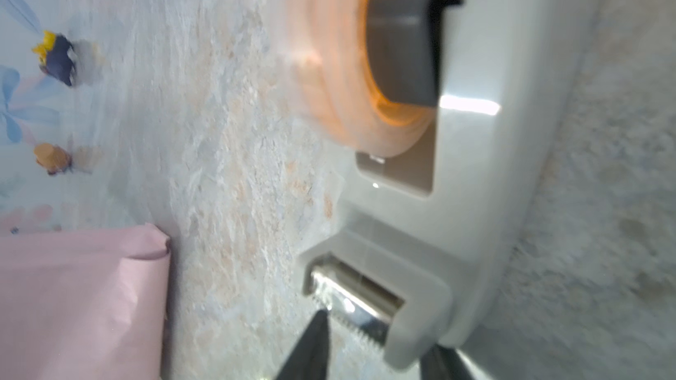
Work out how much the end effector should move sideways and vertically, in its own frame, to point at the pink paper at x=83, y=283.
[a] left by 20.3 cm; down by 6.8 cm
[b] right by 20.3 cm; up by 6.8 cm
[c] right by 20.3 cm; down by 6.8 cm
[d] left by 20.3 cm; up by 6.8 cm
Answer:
a
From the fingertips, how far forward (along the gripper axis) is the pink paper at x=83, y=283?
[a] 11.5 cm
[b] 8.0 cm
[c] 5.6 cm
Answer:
b
